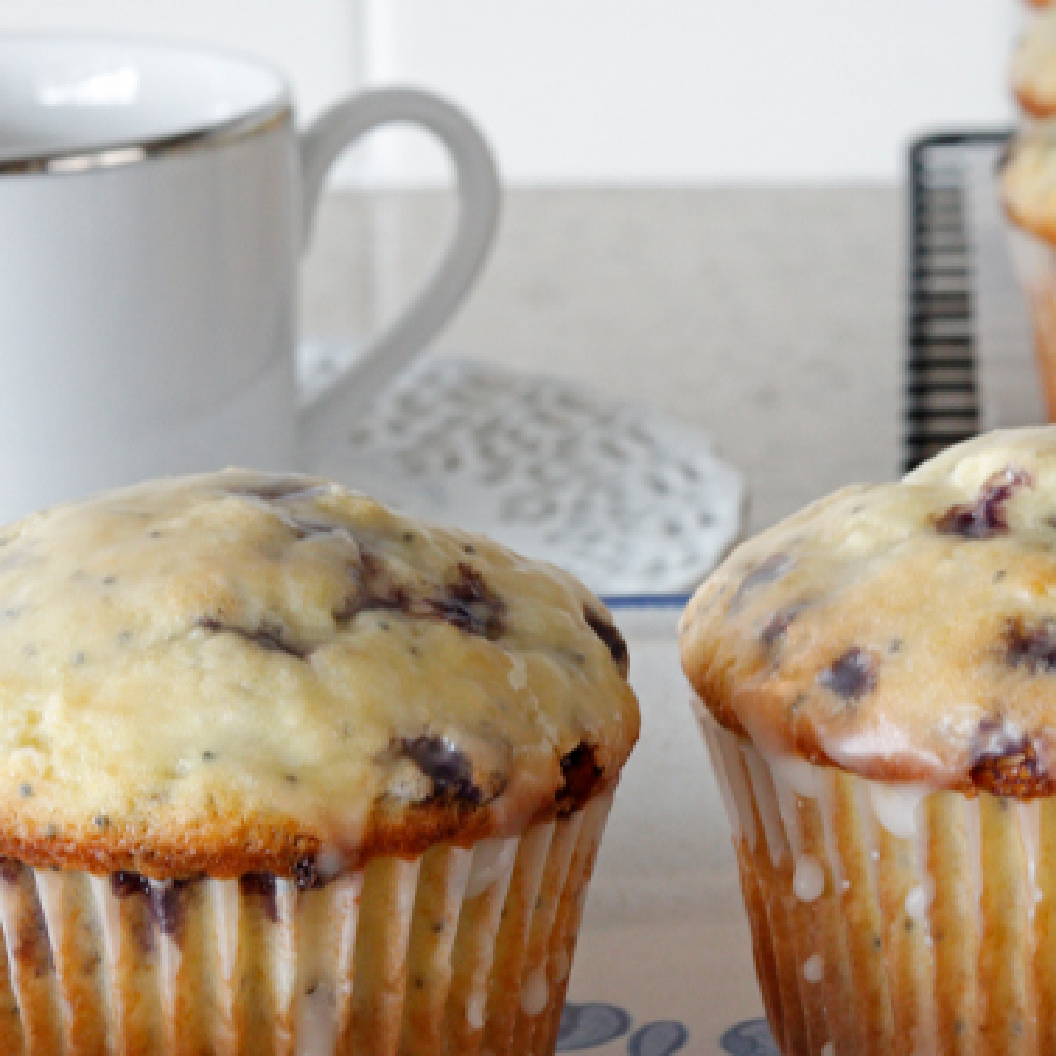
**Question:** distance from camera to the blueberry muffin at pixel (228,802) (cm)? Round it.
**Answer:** ~29cm

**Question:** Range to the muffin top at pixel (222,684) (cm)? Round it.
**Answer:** ~29cm

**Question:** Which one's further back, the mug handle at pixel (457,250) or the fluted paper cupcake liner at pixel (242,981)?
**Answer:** the mug handle

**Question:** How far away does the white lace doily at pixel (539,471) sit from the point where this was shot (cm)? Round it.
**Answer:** ~47cm

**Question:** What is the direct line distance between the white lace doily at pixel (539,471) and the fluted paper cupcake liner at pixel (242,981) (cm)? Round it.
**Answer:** ~18cm

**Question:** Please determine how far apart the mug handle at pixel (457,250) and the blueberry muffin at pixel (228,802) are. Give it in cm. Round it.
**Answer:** ~21cm

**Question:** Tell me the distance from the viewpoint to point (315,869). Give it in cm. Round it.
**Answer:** ~29cm

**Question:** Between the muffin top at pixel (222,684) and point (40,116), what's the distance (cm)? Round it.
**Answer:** ~17cm

